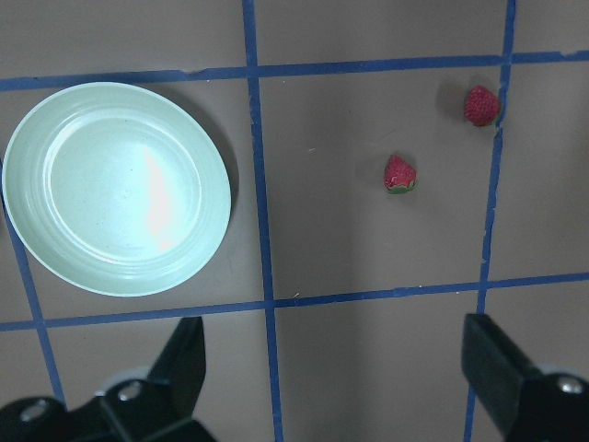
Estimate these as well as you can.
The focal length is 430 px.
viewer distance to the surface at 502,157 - 43.8cm
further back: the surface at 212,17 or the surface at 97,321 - The surface at 97,321
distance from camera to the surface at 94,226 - 41.5cm
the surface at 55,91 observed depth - 38.0cm
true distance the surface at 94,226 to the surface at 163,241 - 6.6cm
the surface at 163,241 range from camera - 42.5cm
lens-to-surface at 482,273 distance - 47.8cm
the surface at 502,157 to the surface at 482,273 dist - 13.1cm
